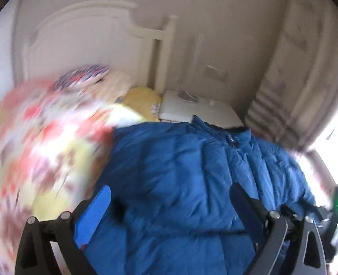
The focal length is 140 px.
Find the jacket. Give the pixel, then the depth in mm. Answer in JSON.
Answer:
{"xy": [182, 177], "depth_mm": 189}

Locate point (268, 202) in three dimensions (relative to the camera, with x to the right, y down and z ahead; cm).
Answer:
(17.1, 10.7, 18.5)

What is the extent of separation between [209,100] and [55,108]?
34.56 inches

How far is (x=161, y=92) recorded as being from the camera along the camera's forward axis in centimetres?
100.4

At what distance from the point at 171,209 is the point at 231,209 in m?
0.090

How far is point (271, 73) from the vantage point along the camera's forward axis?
663 millimetres

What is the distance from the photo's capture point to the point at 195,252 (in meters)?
0.141

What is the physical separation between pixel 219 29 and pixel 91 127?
986 millimetres

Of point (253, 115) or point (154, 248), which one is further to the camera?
point (253, 115)

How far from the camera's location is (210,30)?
74.3 centimetres

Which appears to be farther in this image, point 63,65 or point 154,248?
point 63,65

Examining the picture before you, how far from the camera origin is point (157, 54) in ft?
2.791

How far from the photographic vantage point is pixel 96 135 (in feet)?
0.932

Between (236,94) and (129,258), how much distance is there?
3.833 feet

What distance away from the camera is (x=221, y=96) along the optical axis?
1034mm

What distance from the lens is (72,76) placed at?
24.92 inches

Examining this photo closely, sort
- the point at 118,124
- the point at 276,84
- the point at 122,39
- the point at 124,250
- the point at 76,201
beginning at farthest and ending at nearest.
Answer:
the point at 122,39
the point at 276,84
the point at 118,124
the point at 76,201
the point at 124,250

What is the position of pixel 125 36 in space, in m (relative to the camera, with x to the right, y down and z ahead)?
(-0.287, -0.677, 0.764)
